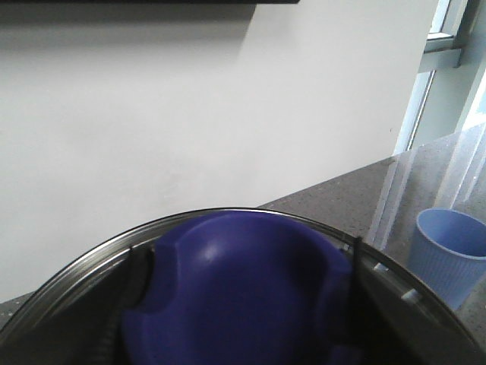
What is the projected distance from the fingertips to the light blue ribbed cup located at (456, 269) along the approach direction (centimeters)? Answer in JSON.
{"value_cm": 20.3}
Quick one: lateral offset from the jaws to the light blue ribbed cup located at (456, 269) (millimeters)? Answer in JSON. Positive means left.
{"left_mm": -206}
